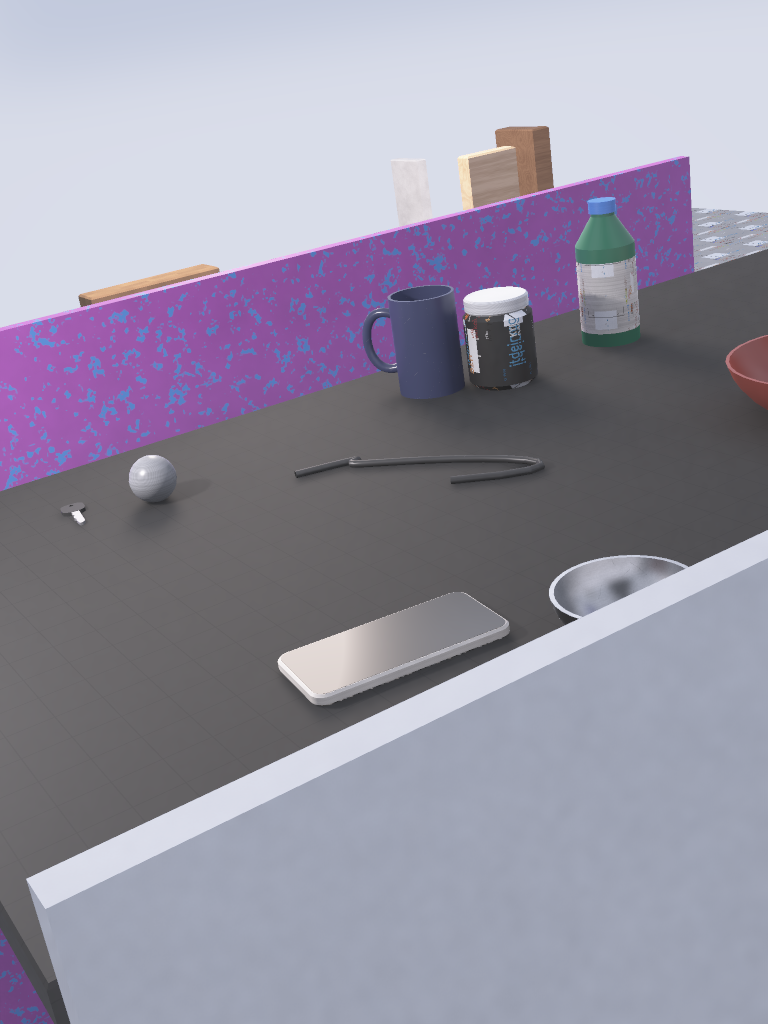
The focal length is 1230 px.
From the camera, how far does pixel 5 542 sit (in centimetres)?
107.5

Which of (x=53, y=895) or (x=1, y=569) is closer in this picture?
(x=53, y=895)

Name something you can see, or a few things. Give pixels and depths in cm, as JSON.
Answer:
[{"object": "mug", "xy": [421, 341], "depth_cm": 126.8}]

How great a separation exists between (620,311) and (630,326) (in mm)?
23

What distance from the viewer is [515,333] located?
125.7 cm

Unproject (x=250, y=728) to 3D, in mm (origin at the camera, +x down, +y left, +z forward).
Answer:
(129, 80, 734)

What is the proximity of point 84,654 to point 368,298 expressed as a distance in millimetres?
881

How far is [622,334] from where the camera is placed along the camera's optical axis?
1371 millimetres

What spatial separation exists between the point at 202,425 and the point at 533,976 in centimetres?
108.9

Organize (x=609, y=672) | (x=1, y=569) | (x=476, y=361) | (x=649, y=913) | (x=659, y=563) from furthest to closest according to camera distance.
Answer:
1. (x=476, y=361)
2. (x=1, y=569)
3. (x=659, y=563)
4. (x=649, y=913)
5. (x=609, y=672)

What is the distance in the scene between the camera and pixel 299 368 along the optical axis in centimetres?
159.6

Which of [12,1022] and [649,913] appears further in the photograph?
[12,1022]

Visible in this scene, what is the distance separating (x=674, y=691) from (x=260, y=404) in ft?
3.596

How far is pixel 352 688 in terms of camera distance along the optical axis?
0.749 m

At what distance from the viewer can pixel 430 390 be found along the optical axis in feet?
4.224

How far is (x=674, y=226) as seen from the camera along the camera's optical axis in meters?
1.895

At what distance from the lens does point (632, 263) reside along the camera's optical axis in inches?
53.24

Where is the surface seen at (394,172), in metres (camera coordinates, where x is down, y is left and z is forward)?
(-1.241, -0.038, 4.499)
